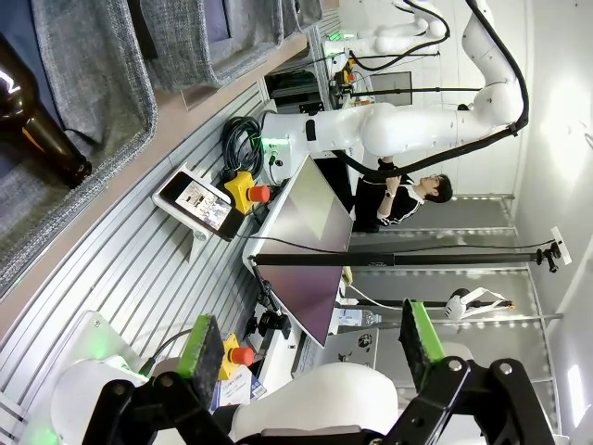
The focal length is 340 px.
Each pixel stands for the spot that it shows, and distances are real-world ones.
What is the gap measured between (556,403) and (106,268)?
11.067 feet

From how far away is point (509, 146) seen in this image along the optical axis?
343.9cm

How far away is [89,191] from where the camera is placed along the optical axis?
185mm

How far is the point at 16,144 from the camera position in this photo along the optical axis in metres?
0.171

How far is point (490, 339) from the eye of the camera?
106.83 inches

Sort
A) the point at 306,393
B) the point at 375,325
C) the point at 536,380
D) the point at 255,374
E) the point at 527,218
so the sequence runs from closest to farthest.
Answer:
the point at 306,393 < the point at 255,374 < the point at 375,325 < the point at 536,380 < the point at 527,218

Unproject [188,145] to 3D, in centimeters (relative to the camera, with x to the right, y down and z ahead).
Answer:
(-21.7, -16.5, 63.4)

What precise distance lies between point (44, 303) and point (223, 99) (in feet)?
1.306

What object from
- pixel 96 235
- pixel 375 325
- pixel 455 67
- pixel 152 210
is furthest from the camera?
pixel 455 67

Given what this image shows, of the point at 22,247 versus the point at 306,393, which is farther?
the point at 306,393

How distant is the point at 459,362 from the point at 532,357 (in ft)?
11.145

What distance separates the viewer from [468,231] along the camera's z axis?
380.6 cm

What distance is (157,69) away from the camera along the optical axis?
29.8 cm

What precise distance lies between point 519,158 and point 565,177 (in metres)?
1.219

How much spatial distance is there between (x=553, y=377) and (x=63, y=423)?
3479mm

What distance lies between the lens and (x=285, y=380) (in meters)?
0.828

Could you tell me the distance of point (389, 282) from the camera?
3.584 m

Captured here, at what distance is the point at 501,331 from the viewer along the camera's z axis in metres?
2.729

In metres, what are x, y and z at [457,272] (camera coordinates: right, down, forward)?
(1.781, 0.492, 3.424)

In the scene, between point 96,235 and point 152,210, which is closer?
point 96,235

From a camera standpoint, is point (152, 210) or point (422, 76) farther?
point (422, 76)

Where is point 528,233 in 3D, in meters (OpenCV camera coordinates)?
(2.775, 0.064, 3.357)

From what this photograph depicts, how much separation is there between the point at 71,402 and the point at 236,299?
533 millimetres
